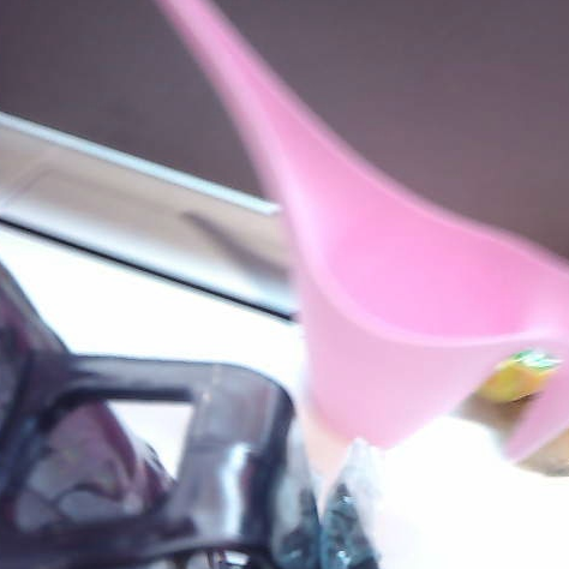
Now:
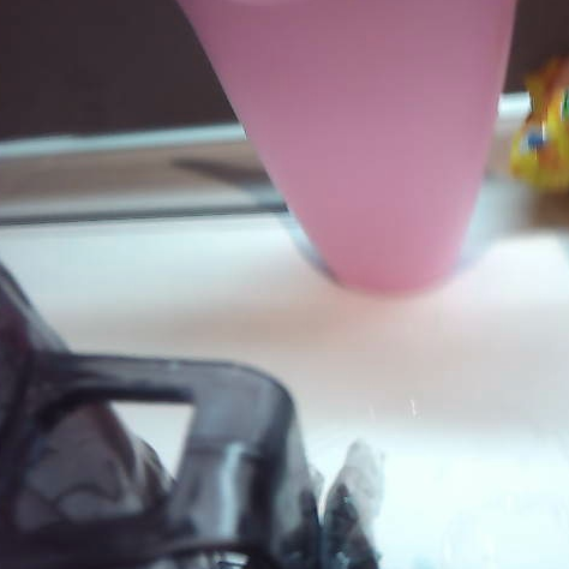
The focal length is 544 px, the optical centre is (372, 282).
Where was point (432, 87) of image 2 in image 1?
[449, 396]
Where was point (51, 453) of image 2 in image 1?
on the gripper
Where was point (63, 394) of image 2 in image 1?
on the gripper
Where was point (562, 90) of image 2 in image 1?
hidden
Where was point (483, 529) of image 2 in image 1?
out of view
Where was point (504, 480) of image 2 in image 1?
out of view
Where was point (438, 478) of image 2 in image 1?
out of view
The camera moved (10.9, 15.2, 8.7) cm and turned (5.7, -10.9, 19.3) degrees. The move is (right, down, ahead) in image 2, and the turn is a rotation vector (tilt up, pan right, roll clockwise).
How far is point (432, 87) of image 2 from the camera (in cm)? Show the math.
Match in image 1: (449, 396)
Lens distortion: small
With the camera's turn undone = (449, 396) rotated by (-5.7, 10.9, -19.3) degrees = (607, 408)
Disparity in y = 408 - 87 = 321 px
Pixels from centre = 408 - 282 = 126 px
Depth = (focal length * move down - pixels from centre * move ahead) / disparity = (544 * 15.2 - 126 * 8.7) / 321 = (8268.8 - 1096.2) / 321 = 7172.6 / 321 = 22.3 cm
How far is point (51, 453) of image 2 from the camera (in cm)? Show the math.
Match in image 1: it moves with the camera, so can't triangulate
Depth ≈ 6.5 cm
